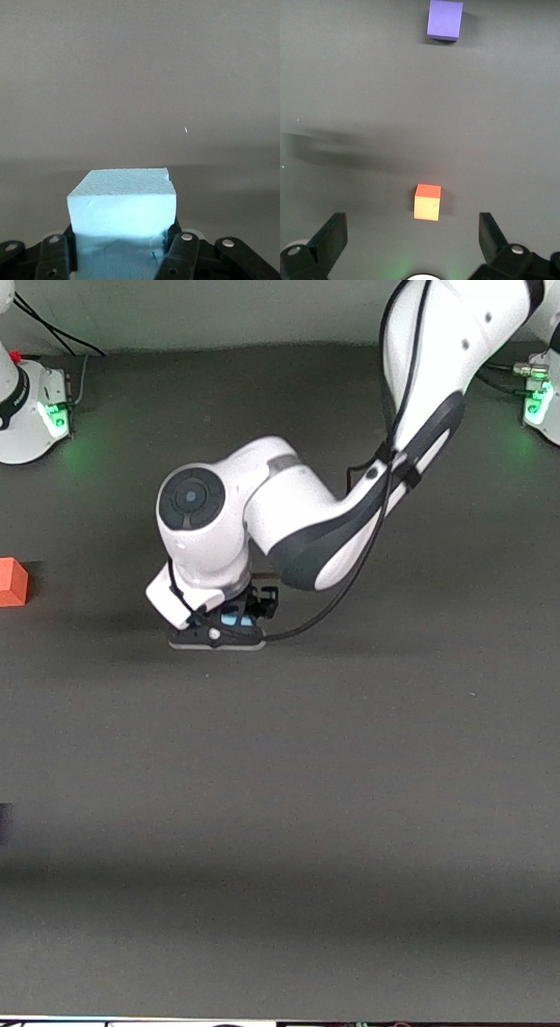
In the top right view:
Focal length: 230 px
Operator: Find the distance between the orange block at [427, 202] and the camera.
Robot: Somewhere near 54.0 centimeters.
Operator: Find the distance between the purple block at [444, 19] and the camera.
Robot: Somewhere near 42.2 centimeters.
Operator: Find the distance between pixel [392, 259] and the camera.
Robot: Somewhere near 67.9 centimeters.
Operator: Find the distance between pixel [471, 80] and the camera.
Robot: Somewhere near 50.3 centimeters.
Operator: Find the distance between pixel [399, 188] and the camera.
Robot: Somewhere near 60.4 centimeters.
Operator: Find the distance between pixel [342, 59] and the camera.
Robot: Somewhere near 52.3 centimeters.
